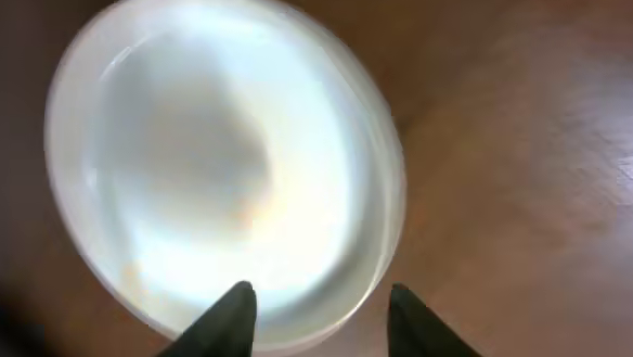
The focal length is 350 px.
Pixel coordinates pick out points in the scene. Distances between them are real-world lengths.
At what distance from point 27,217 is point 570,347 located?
0.358 meters

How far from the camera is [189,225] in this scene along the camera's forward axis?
21.2cm

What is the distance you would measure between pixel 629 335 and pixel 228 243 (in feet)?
0.718

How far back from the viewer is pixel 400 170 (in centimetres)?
17.7

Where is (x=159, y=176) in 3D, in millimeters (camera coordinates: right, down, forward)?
(-92, -1, 206)

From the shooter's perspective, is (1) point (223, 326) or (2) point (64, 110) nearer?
(1) point (223, 326)

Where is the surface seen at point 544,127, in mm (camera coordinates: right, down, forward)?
(105, -24, 160)

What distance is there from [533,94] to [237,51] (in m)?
0.139

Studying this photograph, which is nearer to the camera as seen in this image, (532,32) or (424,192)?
(532,32)

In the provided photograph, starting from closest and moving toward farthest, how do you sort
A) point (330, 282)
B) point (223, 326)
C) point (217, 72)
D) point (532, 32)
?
point (223, 326), point (532, 32), point (217, 72), point (330, 282)

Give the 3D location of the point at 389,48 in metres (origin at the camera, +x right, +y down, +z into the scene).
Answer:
(0.034, -0.061, 0.164)

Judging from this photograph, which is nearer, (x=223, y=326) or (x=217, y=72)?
(x=223, y=326)

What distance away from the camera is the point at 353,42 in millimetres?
166

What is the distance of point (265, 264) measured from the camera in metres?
0.209

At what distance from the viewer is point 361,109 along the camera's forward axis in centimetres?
17.0

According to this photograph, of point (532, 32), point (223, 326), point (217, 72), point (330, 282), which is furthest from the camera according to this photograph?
point (330, 282)

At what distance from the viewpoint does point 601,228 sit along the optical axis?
16.7 centimetres

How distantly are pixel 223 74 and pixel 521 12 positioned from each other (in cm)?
14.0

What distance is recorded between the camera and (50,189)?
0.242 m

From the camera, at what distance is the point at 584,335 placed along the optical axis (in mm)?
184

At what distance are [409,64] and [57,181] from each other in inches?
7.80

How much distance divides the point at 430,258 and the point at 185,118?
15.3 centimetres

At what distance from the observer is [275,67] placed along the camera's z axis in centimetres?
17.2
